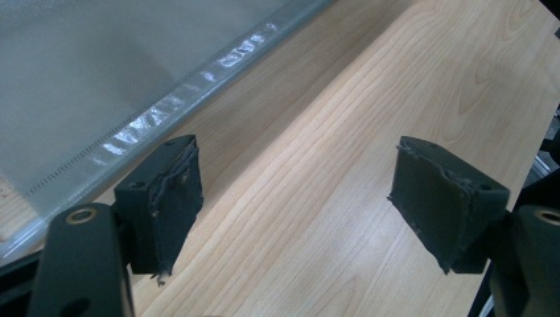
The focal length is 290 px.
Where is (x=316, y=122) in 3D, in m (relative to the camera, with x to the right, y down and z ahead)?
(0.032, -0.032, 0.251)

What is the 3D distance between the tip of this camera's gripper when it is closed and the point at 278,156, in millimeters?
124

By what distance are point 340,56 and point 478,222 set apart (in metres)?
0.239

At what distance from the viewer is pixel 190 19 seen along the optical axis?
0.789 ft

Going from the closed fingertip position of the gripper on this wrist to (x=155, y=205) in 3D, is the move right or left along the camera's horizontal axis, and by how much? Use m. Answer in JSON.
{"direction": "left", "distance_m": 0.036}

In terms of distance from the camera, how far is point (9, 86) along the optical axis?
18.7 centimetres

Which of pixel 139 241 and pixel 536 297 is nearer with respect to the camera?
pixel 536 297

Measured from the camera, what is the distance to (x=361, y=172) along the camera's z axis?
25.0cm

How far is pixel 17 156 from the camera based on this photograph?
0.178m

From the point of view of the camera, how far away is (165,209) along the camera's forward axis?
0.077m

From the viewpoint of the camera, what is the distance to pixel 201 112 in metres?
0.223

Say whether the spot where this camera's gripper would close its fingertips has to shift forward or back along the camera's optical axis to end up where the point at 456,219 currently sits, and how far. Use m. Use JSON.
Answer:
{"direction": "back", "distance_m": 0.033}

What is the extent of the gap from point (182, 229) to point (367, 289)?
184 millimetres

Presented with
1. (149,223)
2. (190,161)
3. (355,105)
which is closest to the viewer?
(149,223)

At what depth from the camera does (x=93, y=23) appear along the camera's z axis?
215 millimetres

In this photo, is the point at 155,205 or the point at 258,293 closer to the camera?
the point at 155,205

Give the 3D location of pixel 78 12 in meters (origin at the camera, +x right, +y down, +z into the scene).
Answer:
(-0.152, -0.110, 0.214)

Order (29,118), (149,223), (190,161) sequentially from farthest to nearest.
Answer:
1. (29,118)
2. (190,161)
3. (149,223)

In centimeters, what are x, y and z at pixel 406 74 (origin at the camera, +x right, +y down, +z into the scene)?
(13.2, -8.8, 30.0)

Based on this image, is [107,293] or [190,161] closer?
[107,293]

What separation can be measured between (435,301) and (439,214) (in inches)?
7.99

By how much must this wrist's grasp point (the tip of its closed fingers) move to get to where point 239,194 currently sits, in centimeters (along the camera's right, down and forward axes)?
(-3.5, 3.1, 10.6)

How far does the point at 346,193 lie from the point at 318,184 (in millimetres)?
26

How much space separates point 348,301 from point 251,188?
11.2 cm

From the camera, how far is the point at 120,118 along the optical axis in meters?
0.202

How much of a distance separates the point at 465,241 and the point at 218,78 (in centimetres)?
20.5

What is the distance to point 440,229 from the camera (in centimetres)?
8.2
